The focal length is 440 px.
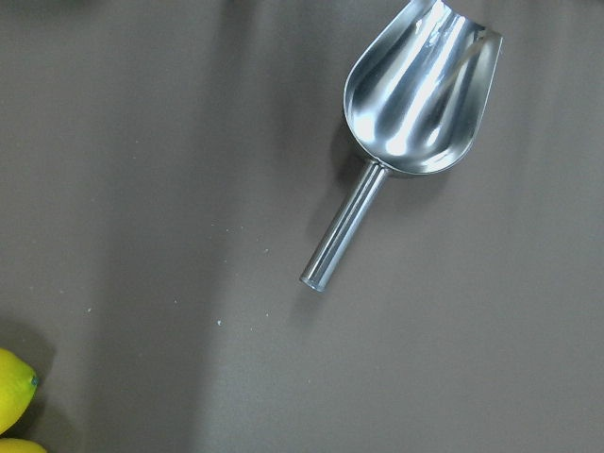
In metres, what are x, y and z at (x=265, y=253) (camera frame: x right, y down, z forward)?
(-0.029, 0.022, 0.337)

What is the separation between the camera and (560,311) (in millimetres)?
351

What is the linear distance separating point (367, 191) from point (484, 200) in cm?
11.4

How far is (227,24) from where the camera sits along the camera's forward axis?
1.086ft

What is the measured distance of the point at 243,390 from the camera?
1.113 ft

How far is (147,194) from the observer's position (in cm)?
33.1

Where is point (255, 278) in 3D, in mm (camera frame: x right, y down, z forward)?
(-37, 42, 337)

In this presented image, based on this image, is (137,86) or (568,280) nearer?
(137,86)

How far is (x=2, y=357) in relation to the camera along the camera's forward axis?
0.980ft

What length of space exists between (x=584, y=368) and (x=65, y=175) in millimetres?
436

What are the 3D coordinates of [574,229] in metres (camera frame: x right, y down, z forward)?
(0.218, 0.004, 0.349)

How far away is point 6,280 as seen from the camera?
0.328 m

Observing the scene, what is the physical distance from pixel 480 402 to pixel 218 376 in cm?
21.0

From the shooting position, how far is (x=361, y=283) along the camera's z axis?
0.342 m

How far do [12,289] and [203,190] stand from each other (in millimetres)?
161

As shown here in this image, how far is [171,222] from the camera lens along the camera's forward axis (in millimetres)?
333

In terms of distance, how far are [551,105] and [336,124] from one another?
0.173 m

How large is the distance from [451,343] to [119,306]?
260 millimetres

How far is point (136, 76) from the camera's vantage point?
329 mm
